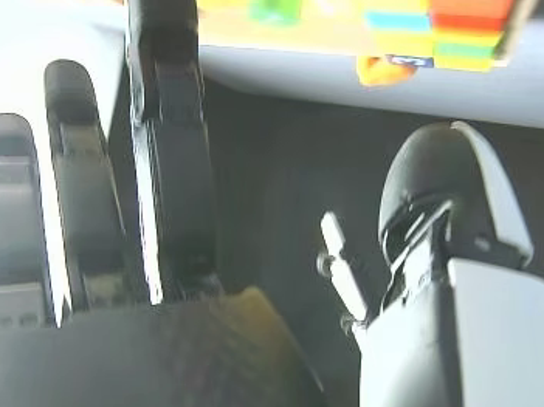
Operator: The surface at (437, 104) — depth? I need it in centimeters.
Robot: about 67 centimetres
Operator: How far is the surface at (250, 181) from where the picture was taken? I need it in centimeters.
Robot: about 83 centimetres
Operator: Which has the larger distance to the camera, the surface at (118, 98) or the surface at (302, 121)?
Robot: the surface at (302, 121)
Operator: how far away is the surface at (287, 135) from the camera in this shot
I need it in centimeters.
Robot: about 82 centimetres
Operator: How far away does the surface at (414, 113) sit from the point where this was shot? I need it in centimeters.
Robot: about 78 centimetres
Operator: Looking at this photo, what's the depth of the surface at (262, 54)? I need it in centimeters.
Robot: about 54 centimetres
Operator: From the surface at (437, 104), how far is the surface at (118, 98)? I need it in centimeters.
Robot: about 40 centimetres
